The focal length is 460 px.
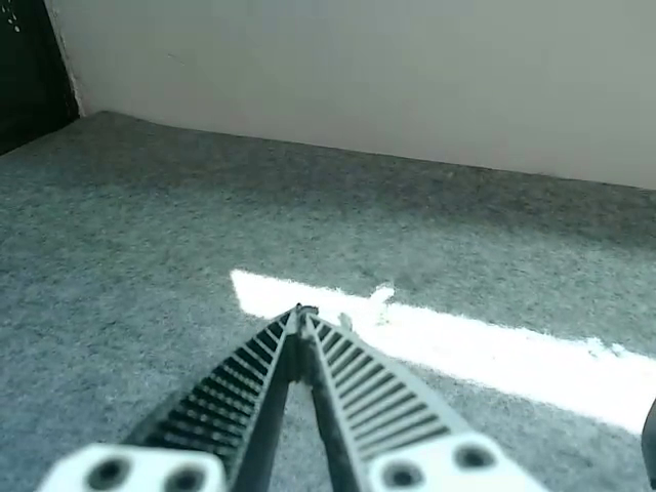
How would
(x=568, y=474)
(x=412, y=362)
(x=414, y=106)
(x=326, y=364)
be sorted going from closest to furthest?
(x=326, y=364) → (x=568, y=474) → (x=412, y=362) → (x=414, y=106)

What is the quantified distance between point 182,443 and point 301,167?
0.374 metres

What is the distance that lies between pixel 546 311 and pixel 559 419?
3.04 inches

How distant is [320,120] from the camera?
46.4 cm

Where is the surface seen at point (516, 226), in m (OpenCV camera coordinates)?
(0.145, -0.015, 0.357)

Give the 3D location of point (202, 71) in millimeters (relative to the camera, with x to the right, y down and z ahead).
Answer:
(-128, -178, 475)

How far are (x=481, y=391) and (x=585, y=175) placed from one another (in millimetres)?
269

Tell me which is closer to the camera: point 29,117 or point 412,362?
point 412,362

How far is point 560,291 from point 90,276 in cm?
30.9

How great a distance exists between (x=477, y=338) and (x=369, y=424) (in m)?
0.198

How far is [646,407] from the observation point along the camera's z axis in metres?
0.230

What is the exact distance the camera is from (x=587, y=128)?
392 mm

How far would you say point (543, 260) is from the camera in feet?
1.062

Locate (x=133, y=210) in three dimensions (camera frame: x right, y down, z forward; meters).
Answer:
(-0.158, -0.029, 0.379)

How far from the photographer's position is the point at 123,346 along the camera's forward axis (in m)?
0.264

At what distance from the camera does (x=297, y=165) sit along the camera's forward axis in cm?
44.2

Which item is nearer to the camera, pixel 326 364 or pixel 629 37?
pixel 326 364

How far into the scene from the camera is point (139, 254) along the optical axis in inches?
13.10

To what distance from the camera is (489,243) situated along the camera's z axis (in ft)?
1.118

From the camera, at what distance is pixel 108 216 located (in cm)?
37.2

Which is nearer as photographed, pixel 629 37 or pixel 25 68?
pixel 629 37

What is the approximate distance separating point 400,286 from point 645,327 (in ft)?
0.473

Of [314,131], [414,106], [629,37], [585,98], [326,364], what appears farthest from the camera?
[314,131]
